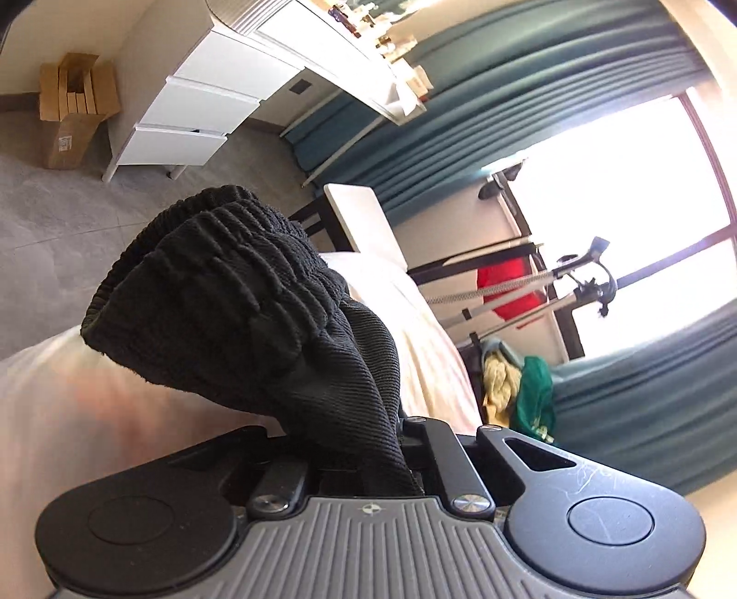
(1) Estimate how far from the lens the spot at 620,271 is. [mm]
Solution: Around 1537 mm.
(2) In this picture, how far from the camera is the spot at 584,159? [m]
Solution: It's about 1.467 m away.
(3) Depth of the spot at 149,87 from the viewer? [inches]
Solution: Close to 24.0 in.
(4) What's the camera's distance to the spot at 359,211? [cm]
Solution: Roughly 123.5 cm.
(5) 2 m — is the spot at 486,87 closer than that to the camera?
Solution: Yep.
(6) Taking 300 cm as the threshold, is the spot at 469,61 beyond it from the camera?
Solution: Nope.
